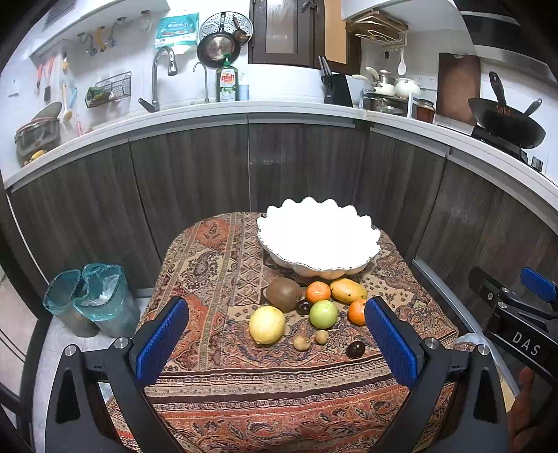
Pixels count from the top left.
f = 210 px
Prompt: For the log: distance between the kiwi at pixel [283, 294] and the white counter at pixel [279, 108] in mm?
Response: approx. 549 millimeters

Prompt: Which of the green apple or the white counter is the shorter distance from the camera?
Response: the green apple

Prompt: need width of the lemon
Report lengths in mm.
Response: approx. 54 millimeters

